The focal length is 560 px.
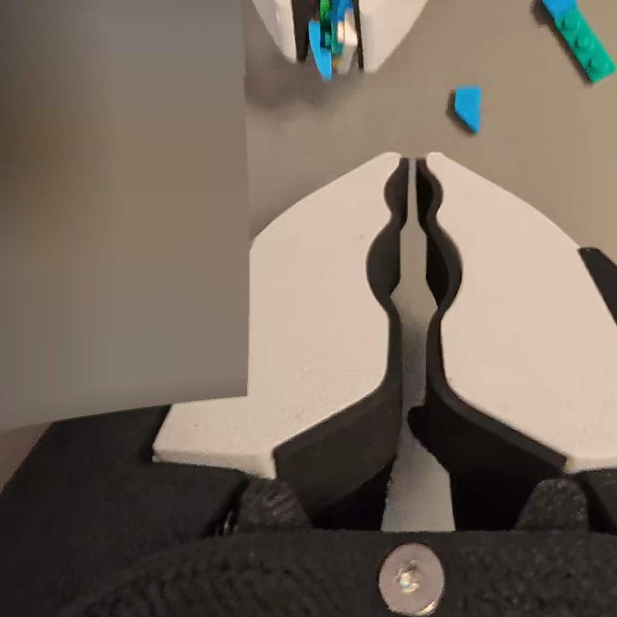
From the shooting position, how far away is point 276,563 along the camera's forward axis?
58mm

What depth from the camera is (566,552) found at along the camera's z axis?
0.176 feet

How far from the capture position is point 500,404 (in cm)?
7.0

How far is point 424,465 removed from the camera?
0.18 m

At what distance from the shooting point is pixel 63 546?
6.8 cm

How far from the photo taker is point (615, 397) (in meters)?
0.07
